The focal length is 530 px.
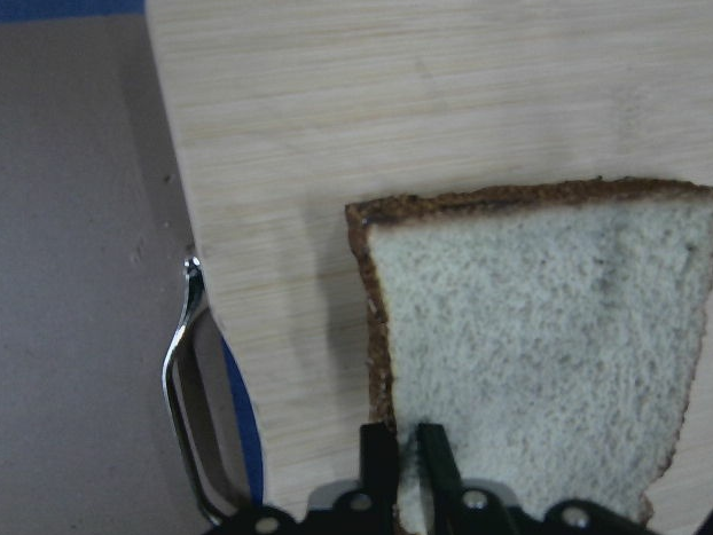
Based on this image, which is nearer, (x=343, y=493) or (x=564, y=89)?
(x=343, y=493)

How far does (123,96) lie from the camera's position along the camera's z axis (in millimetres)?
133

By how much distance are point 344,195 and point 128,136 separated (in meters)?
0.057

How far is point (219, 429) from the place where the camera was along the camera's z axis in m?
0.167

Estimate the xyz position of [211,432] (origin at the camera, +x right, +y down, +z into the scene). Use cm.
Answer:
(-4.5, 5.2, 16.7)

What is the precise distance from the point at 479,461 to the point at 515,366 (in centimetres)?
3.0

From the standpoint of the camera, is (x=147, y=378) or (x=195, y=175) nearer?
(x=195, y=175)

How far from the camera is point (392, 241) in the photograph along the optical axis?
0.420 ft

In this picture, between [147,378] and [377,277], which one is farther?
[147,378]

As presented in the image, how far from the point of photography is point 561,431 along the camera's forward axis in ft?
0.509

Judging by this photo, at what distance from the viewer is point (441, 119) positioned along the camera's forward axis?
0.453ft

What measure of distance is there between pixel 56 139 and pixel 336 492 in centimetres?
11.0

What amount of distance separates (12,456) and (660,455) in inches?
7.77

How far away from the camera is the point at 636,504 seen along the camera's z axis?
0.170 metres

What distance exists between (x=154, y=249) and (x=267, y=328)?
38 millimetres

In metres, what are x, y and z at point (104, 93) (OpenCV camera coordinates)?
(-0.062, -0.043, 0.132)

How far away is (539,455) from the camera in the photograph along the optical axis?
0.510ft

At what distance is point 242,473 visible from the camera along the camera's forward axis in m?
0.174

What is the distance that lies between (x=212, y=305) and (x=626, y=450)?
0.131 m

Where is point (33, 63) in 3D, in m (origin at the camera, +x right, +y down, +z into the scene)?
(-0.077, -0.049, 0.127)

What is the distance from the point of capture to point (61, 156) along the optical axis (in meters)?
0.135
